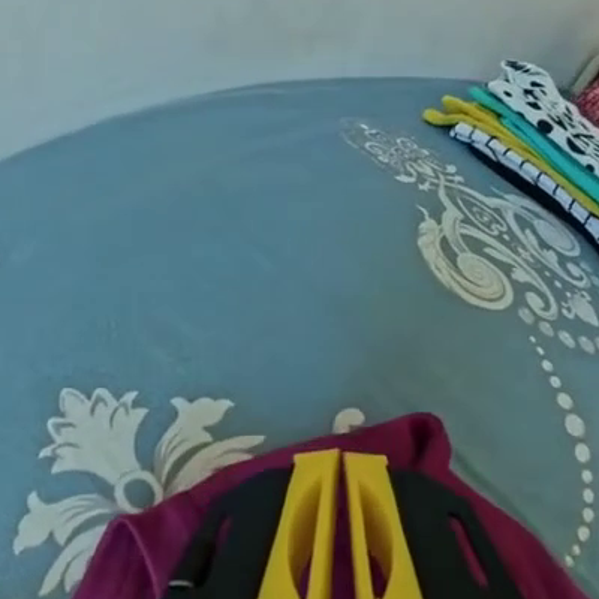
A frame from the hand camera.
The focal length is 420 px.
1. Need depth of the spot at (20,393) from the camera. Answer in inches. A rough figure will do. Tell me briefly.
The camera is 9 in from the spot at (20,393).
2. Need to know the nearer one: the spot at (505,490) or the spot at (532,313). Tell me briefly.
The nearer one is the spot at (505,490).
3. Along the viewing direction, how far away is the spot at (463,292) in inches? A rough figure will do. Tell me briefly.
The spot at (463,292) sits about 14 in away.
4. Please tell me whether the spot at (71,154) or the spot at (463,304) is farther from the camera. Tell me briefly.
It would be the spot at (71,154).
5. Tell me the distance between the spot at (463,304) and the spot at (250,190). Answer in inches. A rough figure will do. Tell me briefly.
Around 8 in.
